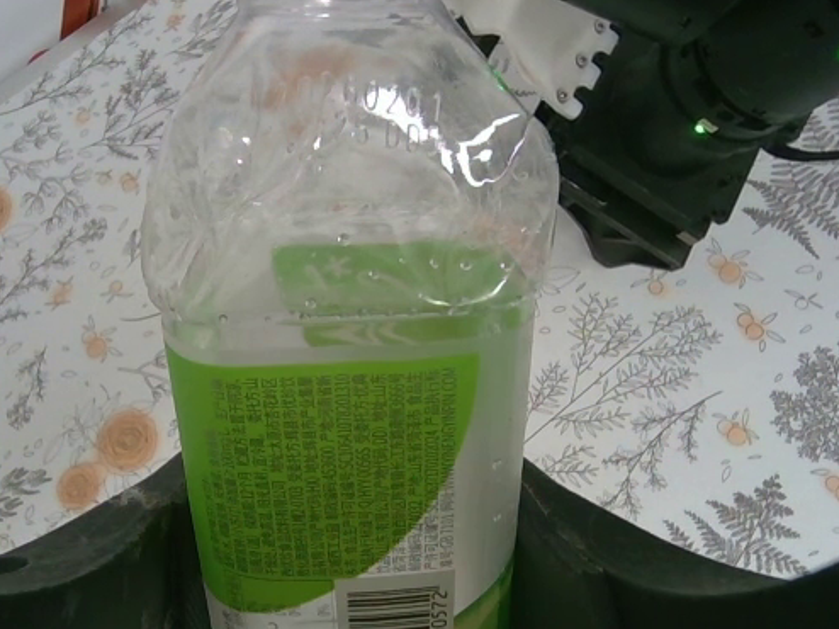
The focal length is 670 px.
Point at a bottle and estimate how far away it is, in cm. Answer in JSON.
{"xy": [350, 155], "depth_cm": 7.9}
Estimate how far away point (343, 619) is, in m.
0.094
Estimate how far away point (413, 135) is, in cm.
8.0
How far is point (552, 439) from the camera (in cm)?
37.9
